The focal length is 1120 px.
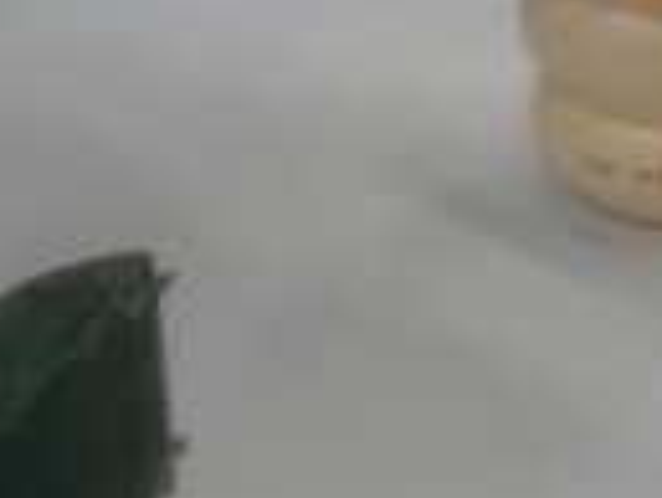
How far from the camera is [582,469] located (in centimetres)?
23.5

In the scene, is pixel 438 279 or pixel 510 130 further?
pixel 510 130

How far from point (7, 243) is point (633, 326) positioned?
0.646ft

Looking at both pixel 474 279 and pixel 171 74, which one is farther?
pixel 171 74

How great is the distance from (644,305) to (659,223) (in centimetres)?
3.6

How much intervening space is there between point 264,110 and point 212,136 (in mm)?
23

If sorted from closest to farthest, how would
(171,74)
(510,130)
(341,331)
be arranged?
(341,331), (510,130), (171,74)

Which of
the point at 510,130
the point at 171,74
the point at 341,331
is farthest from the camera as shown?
the point at 171,74

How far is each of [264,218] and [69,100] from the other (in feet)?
0.43

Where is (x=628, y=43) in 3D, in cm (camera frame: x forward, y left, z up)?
(27.0, -7.4, 5.1)

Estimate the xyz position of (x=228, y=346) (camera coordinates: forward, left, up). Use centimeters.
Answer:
(29.8, 2.5, -2.5)

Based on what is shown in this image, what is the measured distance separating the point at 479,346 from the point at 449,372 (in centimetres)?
1.1

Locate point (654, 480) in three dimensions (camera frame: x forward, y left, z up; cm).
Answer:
(22.8, -6.8, -4.9)

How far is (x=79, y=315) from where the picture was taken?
0.278 feet

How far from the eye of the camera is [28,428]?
2.94 inches

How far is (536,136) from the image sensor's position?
0.32m

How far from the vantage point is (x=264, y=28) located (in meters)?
0.47

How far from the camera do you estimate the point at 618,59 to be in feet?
0.90

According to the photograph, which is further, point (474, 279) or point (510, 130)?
point (510, 130)

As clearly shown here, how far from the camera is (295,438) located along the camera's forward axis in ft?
0.86

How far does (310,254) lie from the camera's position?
32.7cm

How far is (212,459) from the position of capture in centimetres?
26.3
